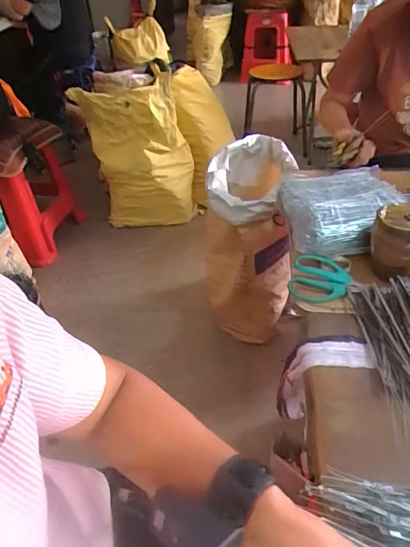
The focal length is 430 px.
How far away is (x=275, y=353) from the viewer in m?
1.504

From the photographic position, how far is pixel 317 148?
2328 millimetres

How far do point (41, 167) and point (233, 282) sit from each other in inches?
38.15

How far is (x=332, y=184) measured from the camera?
836mm

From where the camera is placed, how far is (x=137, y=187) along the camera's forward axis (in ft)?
5.673

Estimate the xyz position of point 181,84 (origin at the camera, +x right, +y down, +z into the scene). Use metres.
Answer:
(-0.099, -0.782, 1.798)

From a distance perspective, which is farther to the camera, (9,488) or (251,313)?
(251,313)

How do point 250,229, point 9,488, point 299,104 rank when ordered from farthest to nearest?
point 299,104 → point 250,229 → point 9,488

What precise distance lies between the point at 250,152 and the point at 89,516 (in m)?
1.145

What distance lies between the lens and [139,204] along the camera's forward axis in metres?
1.773

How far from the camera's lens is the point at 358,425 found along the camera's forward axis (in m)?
0.511

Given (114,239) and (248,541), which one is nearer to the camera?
(248,541)

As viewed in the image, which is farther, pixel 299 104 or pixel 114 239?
pixel 299 104

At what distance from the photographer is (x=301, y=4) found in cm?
240.7

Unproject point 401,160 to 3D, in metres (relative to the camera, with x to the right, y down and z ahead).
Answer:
(0.534, -0.307, 1.181)

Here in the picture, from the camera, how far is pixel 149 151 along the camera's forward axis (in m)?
1.630

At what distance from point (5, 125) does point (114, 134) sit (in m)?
0.374

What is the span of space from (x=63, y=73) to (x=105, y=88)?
715 millimetres

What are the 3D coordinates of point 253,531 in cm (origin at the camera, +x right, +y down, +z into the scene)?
(3.4, 18.0, 30.3)

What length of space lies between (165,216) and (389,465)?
1.493 metres

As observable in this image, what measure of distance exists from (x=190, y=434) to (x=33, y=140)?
1431 mm

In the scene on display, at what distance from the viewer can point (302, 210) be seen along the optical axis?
756 millimetres

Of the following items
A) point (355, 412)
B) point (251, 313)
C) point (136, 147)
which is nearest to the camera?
point (355, 412)
